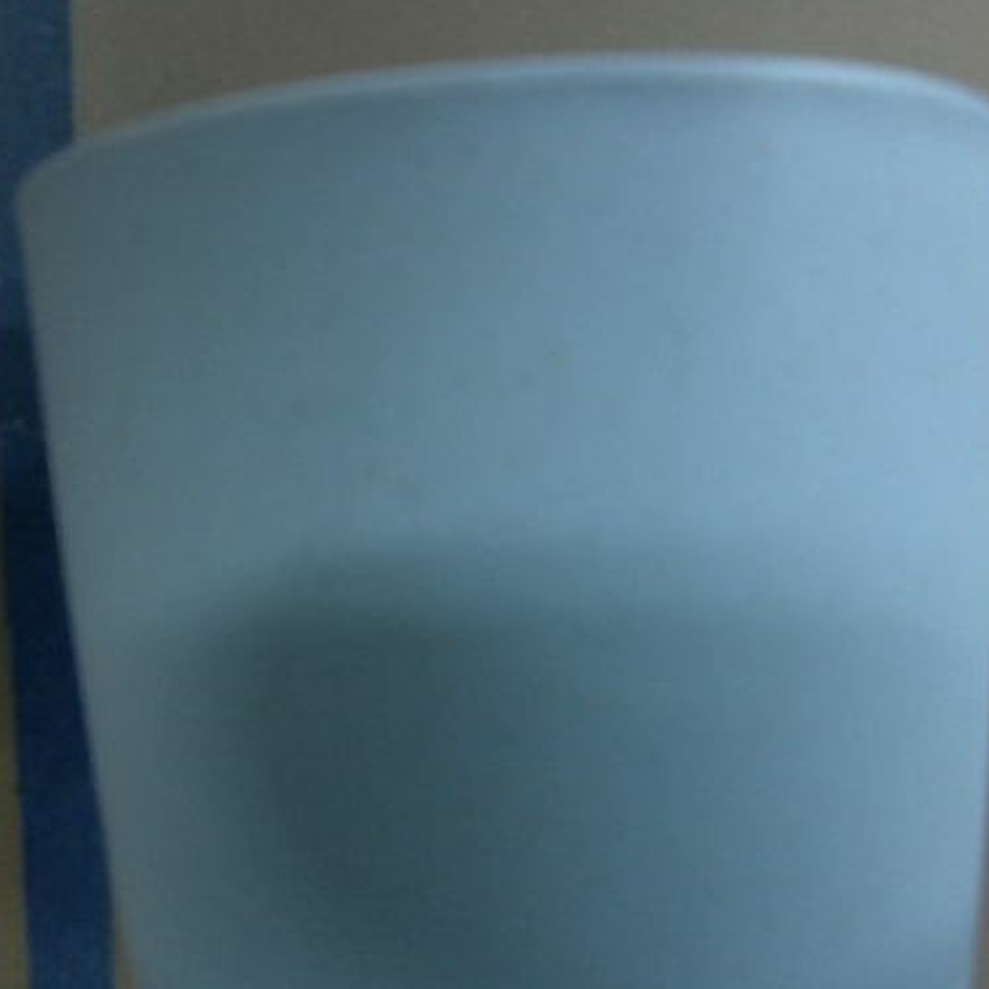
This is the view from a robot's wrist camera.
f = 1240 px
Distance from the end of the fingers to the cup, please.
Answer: 10.6 centimetres, roughly.
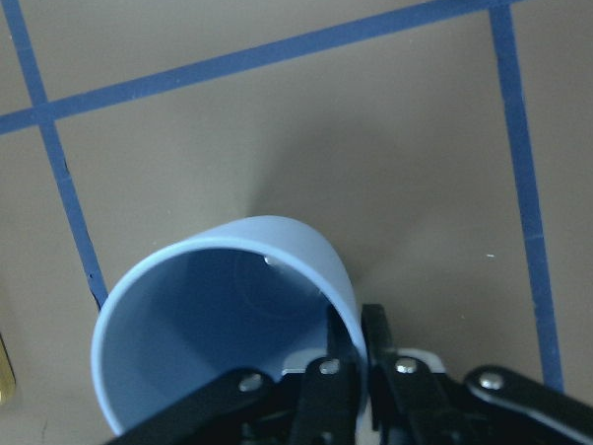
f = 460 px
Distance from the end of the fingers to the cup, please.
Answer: 9.8 centimetres, roughly.
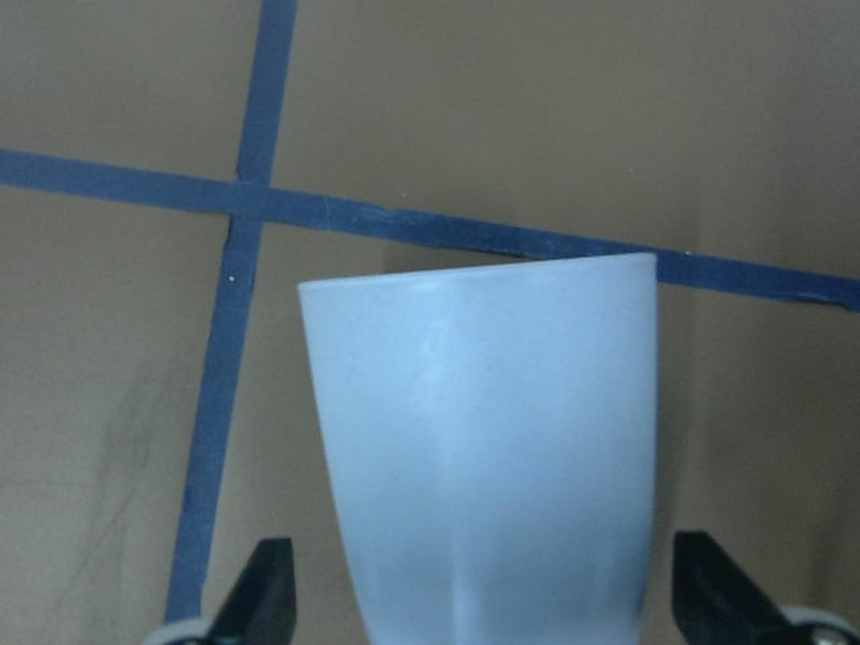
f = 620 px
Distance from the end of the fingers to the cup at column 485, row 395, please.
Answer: 6.2 centimetres, roughly.
